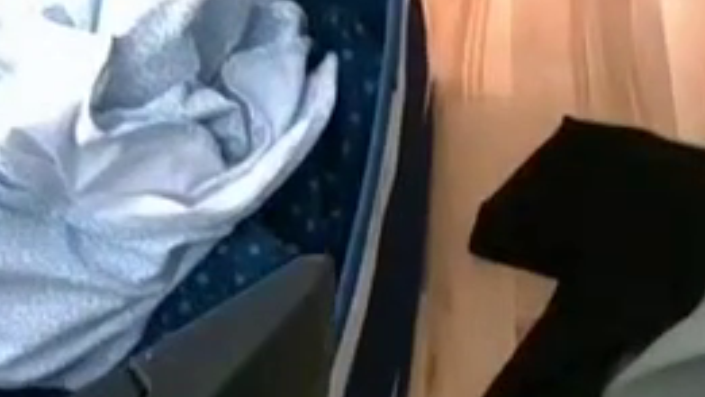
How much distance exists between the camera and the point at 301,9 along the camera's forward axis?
1.436 feet

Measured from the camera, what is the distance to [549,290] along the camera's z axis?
0.422 metres

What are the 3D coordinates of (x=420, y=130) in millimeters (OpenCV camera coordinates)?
(35, -34, 443)

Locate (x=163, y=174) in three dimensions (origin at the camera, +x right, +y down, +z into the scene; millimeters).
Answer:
(-78, -11, 380)

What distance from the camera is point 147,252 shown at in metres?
0.381

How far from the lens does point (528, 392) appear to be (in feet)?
1.237

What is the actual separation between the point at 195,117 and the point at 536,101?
0.656 ft

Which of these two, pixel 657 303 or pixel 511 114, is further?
pixel 511 114

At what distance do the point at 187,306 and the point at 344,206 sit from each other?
0.259ft

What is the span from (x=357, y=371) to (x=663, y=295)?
14.0cm

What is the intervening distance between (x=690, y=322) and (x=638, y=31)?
7.73 inches

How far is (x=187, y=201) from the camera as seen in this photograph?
376 mm

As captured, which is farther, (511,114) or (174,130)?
(511,114)

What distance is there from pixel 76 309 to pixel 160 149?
0.076m

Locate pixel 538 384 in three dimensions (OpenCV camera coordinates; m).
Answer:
(0.081, 0.080, 0.375)

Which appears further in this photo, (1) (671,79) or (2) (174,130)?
(1) (671,79)

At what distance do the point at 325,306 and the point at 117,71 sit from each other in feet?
0.982

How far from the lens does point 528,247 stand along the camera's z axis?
0.429 meters

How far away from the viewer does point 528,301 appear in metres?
0.424

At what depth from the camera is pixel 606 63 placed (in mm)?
480

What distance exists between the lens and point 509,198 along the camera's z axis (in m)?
0.436
